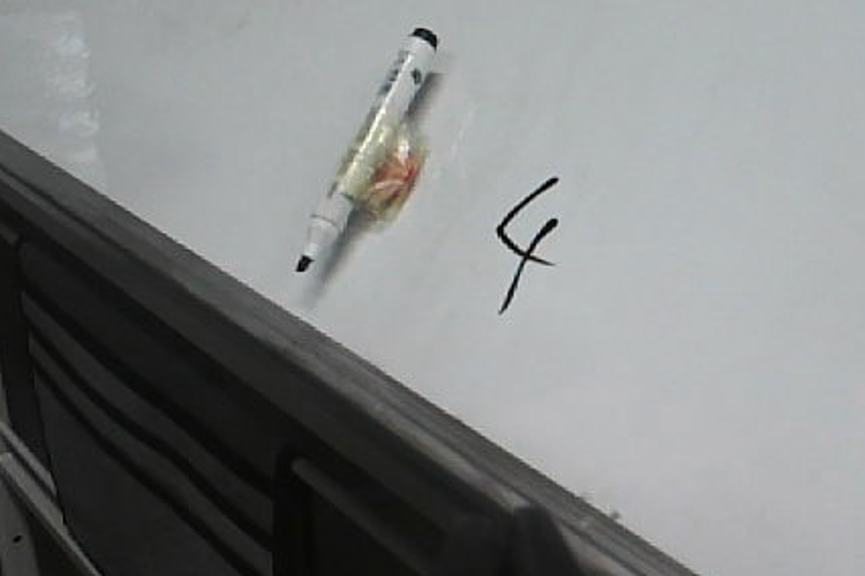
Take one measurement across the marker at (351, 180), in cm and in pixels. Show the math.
Real size ≈ 12.7 cm
Opposite edges: (305, 268), (431, 31)
Apparent size = √((431 - 305)² + (268 - 31)²) = 268 px
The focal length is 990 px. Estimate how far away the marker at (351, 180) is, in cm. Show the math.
Depth = focal length · real size / apparent size = 990 · 12.7 / 268 = 46.9 cm
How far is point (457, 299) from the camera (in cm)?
41.4
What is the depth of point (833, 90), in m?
0.37
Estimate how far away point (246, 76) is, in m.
0.56
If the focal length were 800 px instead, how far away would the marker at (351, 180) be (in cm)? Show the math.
Depth = focal length · real size / apparent size = 800 · 12.7 / 268 = 37.9 cm
